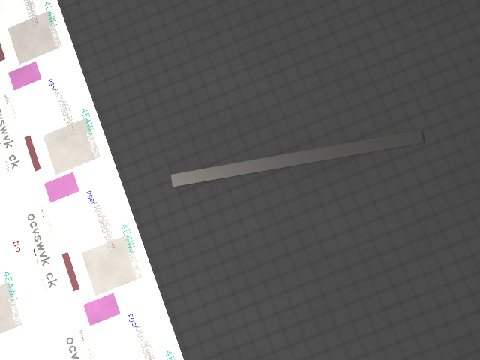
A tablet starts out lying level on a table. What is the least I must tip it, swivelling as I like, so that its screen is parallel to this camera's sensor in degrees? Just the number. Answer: 9
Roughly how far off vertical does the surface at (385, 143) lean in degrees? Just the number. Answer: 90
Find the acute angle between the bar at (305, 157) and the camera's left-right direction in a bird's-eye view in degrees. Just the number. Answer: 9
